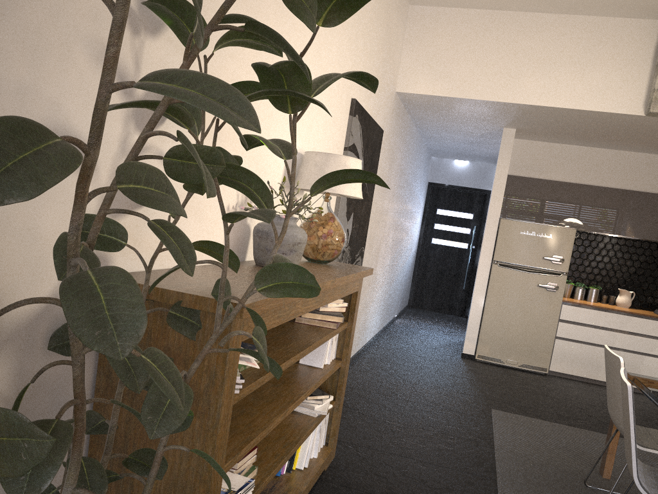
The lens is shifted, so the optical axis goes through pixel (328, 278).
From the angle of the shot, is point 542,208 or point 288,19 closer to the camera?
point 288,19

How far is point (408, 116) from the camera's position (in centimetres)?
661

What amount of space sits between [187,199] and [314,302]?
86 cm

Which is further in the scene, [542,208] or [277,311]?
[542,208]

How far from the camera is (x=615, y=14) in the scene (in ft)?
16.4

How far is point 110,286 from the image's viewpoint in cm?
65

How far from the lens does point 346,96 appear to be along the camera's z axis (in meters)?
3.85

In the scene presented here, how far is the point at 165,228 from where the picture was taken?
1.05 metres

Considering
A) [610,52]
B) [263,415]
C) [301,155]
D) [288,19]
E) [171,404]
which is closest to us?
[171,404]

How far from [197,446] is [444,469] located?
2.31 m

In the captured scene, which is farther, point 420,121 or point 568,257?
point 420,121

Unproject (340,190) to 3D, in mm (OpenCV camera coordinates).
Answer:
(58, -453, 2926)

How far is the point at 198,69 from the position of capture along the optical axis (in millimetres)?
1960

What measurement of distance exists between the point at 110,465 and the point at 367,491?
173 centimetres

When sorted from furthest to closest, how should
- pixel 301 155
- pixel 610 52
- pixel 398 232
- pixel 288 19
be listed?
1. pixel 398 232
2. pixel 610 52
3. pixel 301 155
4. pixel 288 19

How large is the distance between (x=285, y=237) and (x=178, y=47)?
88cm

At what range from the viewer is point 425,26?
17.9 ft

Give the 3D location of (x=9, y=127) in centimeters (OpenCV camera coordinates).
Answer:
(-30, -14, 54)

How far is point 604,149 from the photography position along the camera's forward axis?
685 cm

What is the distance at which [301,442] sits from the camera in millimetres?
2702

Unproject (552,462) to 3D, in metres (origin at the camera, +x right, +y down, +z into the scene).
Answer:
(1.53, 1.26, 3.90)

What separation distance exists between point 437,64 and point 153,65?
4.31 m

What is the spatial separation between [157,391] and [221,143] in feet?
4.43
